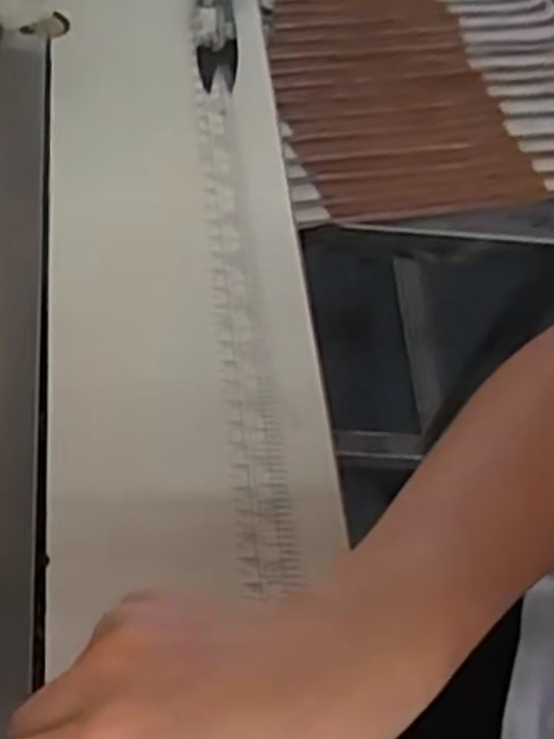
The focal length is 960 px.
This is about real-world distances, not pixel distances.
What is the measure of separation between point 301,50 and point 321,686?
0.754 m

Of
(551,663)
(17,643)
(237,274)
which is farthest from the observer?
(551,663)

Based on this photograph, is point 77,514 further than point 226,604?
Yes

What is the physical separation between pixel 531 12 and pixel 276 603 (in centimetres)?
89.3

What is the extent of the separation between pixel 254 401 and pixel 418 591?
122 mm

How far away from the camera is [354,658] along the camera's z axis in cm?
26.9

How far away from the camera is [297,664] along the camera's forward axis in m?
0.260

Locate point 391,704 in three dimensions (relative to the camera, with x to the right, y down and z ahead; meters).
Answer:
(0.033, 0.096, 0.270)

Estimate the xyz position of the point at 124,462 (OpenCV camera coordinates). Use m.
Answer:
(-0.059, 0.036, 0.363)

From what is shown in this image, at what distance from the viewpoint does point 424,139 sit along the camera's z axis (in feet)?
2.917

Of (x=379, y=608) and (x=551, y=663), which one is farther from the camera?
(x=551, y=663)

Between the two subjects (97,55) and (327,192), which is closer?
(97,55)

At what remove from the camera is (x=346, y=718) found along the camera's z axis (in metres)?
0.261

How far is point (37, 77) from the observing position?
47.8 cm

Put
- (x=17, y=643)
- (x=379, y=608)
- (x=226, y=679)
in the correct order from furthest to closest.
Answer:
(x=17, y=643), (x=379, y=608), (x=226, y=679)

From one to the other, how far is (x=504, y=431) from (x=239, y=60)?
248mm

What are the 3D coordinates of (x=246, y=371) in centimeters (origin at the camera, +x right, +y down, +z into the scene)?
(-1.3, 0.1, 39.9)

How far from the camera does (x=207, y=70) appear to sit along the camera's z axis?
1.646ft

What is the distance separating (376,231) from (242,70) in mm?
341

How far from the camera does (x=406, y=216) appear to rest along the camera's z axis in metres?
0.826

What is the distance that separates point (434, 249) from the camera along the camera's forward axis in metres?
0.851

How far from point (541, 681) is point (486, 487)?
198 millimetres

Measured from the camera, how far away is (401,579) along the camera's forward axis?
0.979ft
